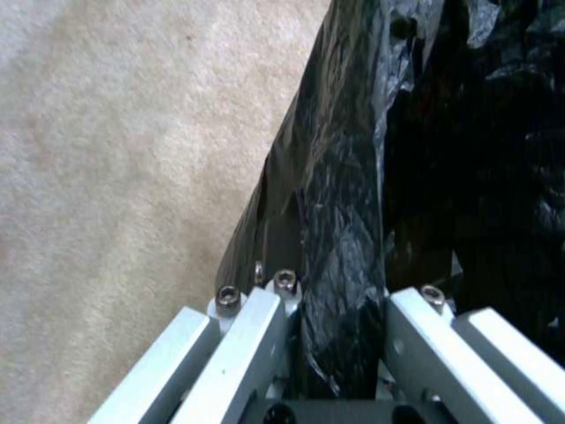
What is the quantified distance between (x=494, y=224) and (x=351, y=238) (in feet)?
0.565

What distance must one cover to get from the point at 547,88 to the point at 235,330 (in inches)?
7.90

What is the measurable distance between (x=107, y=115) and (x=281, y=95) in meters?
0.353

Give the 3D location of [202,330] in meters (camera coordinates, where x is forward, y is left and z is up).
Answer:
(0.076, 0.021, -0.024)

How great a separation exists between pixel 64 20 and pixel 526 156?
1.940ft

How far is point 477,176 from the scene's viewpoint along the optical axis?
201mm

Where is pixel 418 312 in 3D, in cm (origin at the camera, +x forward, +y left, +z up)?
(7.5, -3.6, -2.0)

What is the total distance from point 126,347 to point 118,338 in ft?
0.038

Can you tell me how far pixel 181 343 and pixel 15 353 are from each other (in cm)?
34.0

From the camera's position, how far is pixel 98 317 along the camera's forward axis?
13.17 inches

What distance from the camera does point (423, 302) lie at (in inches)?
3.10

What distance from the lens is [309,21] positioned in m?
0.828

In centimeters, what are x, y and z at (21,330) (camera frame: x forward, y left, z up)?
(29.8, 27.3, -9.4)

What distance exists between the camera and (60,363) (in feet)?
0.998

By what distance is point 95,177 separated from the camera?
386 millimetres

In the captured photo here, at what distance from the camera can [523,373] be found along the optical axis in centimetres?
6.1

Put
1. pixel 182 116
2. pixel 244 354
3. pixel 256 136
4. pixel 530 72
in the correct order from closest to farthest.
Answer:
pixel 244 354
pixel 530 72
pixel 182 116
pixel 256 136

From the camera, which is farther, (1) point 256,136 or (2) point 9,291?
(1) point 256,136

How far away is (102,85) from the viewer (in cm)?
43.6

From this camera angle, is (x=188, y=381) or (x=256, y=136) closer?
(x=188, y=381)

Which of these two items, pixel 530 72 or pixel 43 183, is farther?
pixel 43 183

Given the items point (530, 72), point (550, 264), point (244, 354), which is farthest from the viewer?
point (550, 264)

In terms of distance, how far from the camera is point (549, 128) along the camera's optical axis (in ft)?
0.560
